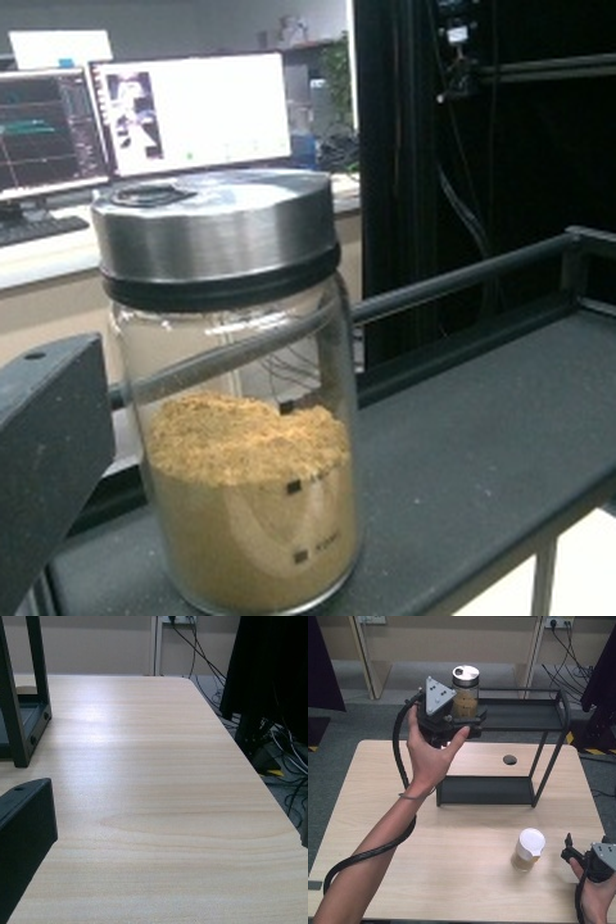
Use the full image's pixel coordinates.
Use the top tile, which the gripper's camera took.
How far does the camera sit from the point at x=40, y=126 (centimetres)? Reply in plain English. The point at x=40, y=126 lies at roughly 160.8 cm from the camera.
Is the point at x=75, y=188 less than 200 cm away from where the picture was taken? Yes
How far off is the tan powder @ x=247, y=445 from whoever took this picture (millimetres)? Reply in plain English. The camera sees the tan powder @ x=247, y=445 at a depth of 123 mm.
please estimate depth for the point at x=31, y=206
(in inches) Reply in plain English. The camera is separated from the point at x=31, y=206 by 67.0 in.
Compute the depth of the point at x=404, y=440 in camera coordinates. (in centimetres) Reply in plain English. The depth of the point at x=404, y=440 is 20.7 cm.
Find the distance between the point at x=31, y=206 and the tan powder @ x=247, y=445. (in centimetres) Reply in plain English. The direct distance between the point at x=31, y=206 and the tan powder @ x=247, y=445 works out to 180.9 cm.
